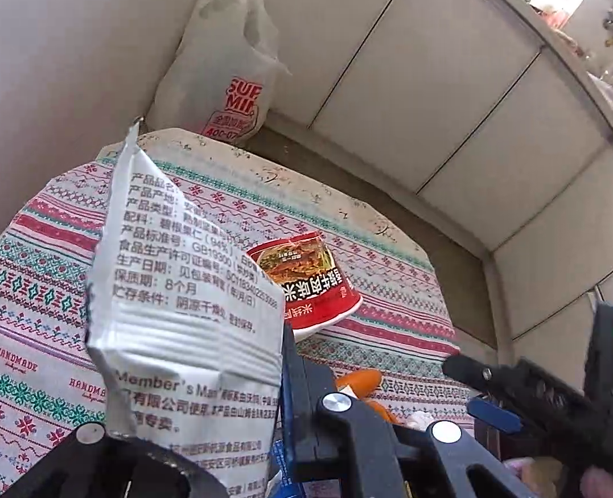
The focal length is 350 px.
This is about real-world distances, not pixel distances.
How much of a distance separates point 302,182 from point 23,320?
42.0 centimetres

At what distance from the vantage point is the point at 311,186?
535 millimetres

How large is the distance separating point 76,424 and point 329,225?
1.309ft

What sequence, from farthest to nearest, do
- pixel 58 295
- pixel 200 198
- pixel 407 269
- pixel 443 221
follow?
pixel 443 221 → pixel 407 269 → pixel 200 198 → pixel 58 295

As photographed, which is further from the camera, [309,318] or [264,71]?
[264,71]

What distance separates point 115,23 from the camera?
1.384ft

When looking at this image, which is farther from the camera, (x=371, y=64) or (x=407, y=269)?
(x=371, y=64)

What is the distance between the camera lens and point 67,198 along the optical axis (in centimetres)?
32.9

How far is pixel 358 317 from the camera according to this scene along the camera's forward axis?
425mm

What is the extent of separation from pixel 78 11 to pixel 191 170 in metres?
0.292

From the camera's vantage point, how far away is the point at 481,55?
2.483 ft

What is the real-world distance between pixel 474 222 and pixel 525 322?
15.73 inches

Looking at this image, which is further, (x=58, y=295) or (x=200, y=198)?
(x=200, y=198)

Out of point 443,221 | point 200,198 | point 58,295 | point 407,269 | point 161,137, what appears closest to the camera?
point 58,295

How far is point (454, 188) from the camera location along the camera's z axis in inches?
42.27

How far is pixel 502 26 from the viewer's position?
2.239ft

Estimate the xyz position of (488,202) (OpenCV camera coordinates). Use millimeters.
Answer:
(626, -156, 1078)

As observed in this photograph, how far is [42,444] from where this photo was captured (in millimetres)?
180

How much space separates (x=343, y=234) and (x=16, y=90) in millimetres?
496

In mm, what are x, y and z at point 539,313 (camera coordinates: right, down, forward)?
(715, 191, 883)

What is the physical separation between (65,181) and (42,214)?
2.83 inches

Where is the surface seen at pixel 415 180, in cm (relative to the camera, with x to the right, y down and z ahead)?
(35.5, -21.9, 108.7)

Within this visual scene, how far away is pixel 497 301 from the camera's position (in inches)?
43.70
